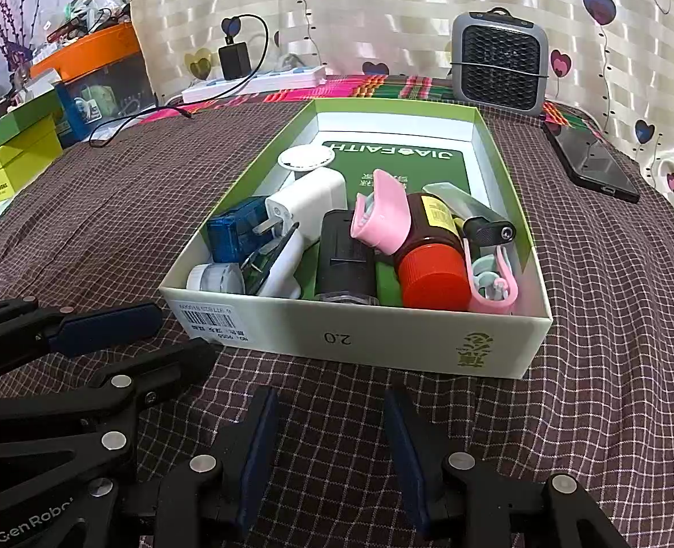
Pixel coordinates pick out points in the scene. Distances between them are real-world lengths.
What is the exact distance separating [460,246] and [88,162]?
49.8 cm

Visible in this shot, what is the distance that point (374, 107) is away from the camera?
289 millimetres

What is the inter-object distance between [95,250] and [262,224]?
15.5 centimetres

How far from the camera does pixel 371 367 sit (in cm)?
13.4

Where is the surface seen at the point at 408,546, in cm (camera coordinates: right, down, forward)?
(2.3, 8.3, 8.2)

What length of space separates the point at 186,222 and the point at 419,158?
0.180m

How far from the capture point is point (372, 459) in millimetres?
107

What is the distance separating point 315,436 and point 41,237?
33.3 cm

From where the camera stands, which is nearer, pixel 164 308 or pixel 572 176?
pixel 164 308

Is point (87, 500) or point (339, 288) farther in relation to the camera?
point (339, 288)

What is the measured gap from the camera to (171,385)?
11.1 centimetres

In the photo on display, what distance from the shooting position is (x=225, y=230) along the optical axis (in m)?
0.153

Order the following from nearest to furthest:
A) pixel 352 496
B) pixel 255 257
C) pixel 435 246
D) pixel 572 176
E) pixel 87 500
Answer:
pixel 87 500, pixel 352 496, pixel 435 246, pixel 255 257, pixel 572 176

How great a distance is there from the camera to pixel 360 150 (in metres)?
0.276

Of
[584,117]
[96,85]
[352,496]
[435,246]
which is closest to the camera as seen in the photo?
[352,496]

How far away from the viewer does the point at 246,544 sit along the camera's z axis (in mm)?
85

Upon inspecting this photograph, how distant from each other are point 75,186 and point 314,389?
39.2cm

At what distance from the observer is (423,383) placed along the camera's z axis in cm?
12.7

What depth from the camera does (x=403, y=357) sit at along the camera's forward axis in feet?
0.407

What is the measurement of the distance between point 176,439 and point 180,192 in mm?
213

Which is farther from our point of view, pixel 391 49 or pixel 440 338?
pixel 391 49

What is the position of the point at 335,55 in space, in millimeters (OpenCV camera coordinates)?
(1, -395, 543)

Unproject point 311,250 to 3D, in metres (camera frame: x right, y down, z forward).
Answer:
(-0.013, -0.012, 0.179)
